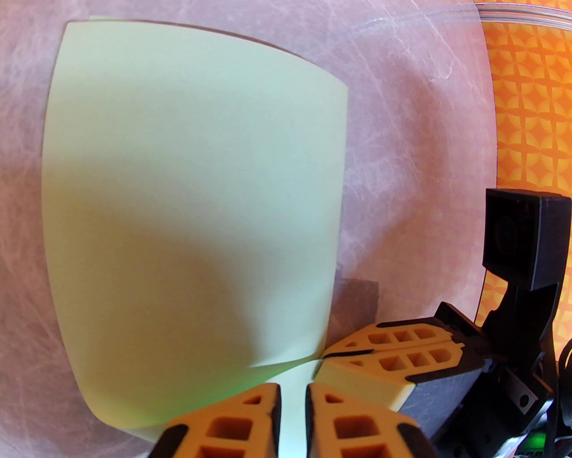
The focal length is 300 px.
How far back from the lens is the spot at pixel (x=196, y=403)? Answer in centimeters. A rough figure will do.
8 centimeters
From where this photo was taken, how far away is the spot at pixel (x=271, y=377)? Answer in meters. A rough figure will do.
0.11 meters
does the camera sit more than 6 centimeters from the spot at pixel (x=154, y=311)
Yes
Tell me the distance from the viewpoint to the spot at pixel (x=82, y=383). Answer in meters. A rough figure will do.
0.06 meters
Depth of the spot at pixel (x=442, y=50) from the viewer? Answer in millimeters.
179 millimeters
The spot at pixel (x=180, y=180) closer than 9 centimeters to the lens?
Yes
